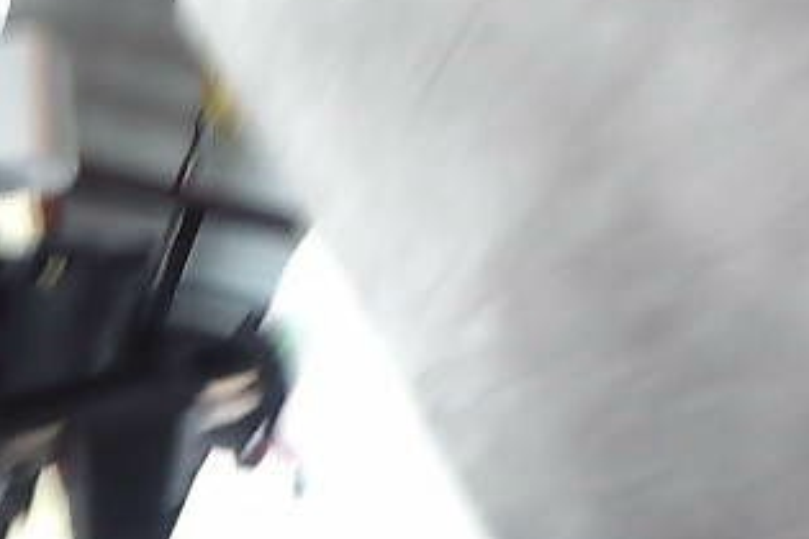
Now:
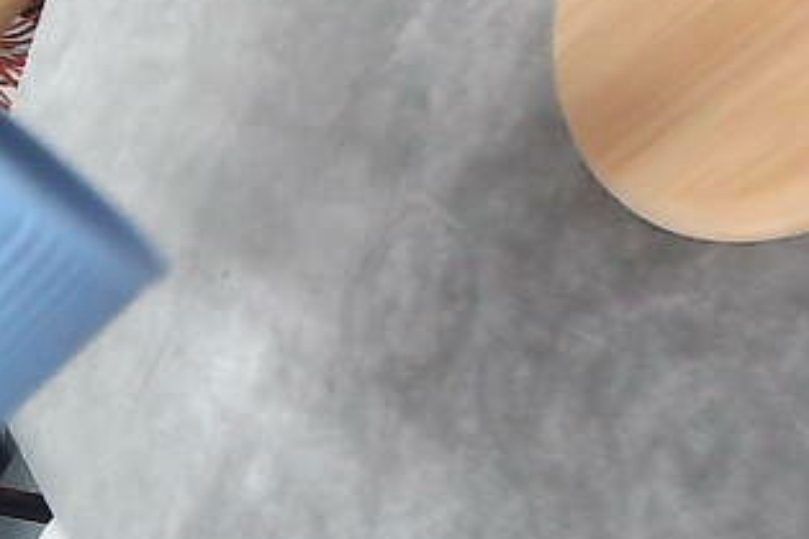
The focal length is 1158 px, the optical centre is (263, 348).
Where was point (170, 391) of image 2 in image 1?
[468, 90]
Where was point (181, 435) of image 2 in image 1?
[483, 144]
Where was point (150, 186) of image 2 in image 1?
out of view
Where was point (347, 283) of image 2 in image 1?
out of view
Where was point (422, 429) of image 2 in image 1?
out of view
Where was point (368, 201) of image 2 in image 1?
out of view
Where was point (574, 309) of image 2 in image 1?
out of view
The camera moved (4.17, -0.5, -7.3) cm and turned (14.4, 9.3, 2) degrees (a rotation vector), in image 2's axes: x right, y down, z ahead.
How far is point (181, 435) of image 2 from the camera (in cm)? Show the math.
Match in image 1: (483, 144)
Lens distortion: small
Corrected for the turn = (483, 144) rotated by (-14.4, -9.3, -2) degrees = (288, 435)
Shift in x = 288 - 181 = 107 px
Pixels from centre = 288 - 263 = 25 px
Depth = (focal length * move right - pixels from centre * move ahead) / shift = (1158 * 4.17 - 25 * (-7.3)) / 107 = (4828.86 - (-182.5)) / 107 = 5011.36 / 107 = 46.8 cm
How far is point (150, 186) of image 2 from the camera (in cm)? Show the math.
Match in image 1: out of view, so can't triangulate
Estimated depth: about 58.0 cm
